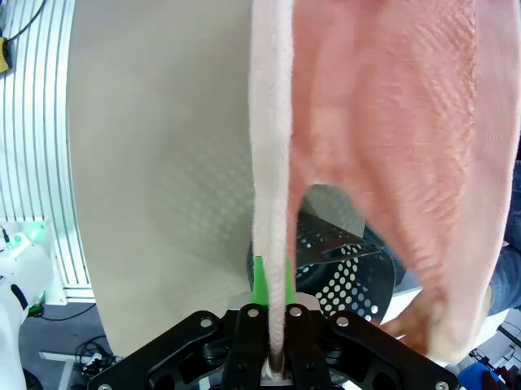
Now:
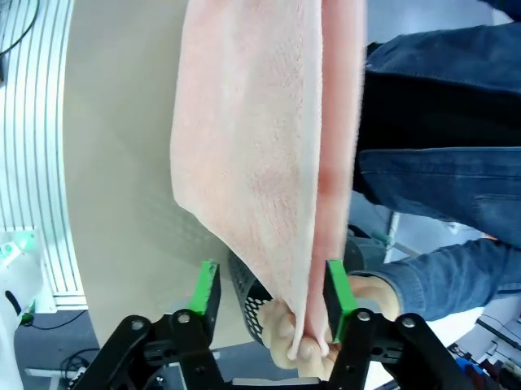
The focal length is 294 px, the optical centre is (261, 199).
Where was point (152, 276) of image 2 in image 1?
[163, 274]
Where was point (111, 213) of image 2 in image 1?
[119, 207]
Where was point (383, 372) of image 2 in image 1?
hidden
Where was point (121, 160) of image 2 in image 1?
[131, 151]
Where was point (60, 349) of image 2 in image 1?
[75, 335]
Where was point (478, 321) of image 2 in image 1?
[499, 328]
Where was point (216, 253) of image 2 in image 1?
[233, 252]
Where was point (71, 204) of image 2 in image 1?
[78, 197]
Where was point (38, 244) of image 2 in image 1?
[48, 235]
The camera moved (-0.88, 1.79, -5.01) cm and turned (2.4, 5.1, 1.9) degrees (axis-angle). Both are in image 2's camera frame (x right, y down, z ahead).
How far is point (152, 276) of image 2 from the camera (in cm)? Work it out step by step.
Match in image 1: (163, 274)
Lens distortion: too large to triangulate
Depth by eye ≈ 57.2 cm
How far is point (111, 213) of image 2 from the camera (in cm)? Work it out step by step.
Match in image 1: (119, 207)
Lens distortion: too large to triangulate
Depth by eye ≈ 51.2 cm
